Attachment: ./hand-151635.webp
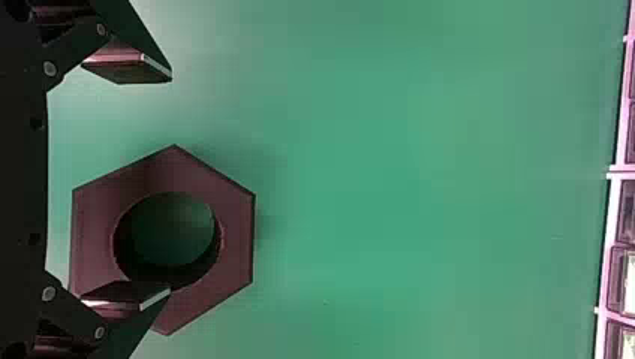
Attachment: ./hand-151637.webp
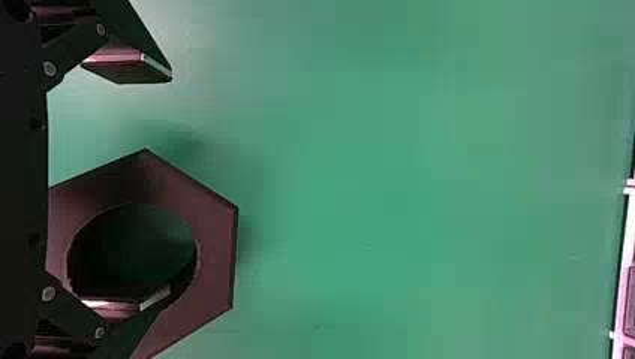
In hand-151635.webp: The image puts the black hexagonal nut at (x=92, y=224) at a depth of 6 inches.
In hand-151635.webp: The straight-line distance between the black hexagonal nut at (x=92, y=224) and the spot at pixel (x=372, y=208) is 7 inches.
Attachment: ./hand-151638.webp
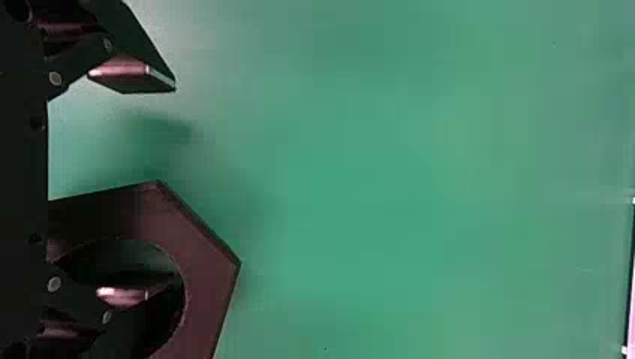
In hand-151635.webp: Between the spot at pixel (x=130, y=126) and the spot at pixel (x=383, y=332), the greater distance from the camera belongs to the spot at pixel (x=383, y=332).
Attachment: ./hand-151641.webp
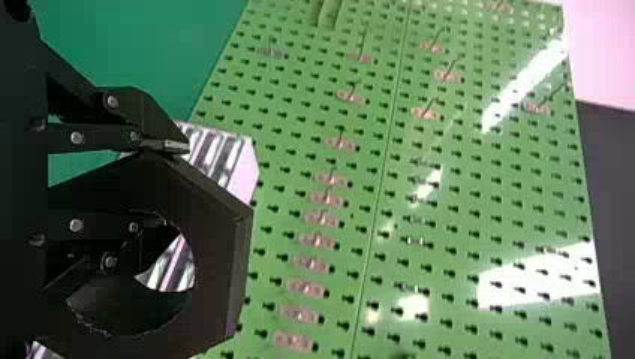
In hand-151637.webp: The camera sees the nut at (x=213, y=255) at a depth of 6 inches.
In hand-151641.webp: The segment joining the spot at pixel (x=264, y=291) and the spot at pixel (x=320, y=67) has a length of 24 inches.
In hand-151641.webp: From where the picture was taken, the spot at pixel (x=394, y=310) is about 26 inches away.
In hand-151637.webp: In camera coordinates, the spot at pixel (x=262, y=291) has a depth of 8 inches.
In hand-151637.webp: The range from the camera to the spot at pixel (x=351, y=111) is 9 inches.
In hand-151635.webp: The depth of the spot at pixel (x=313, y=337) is 10 inches.
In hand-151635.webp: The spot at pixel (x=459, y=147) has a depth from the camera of 12 inches.
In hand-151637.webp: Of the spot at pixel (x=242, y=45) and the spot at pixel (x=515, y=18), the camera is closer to the spot at pixel (x=242, y=45).
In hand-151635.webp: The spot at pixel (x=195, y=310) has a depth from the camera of 7 inches.
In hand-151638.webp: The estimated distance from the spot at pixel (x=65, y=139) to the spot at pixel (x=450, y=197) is 10 inches.
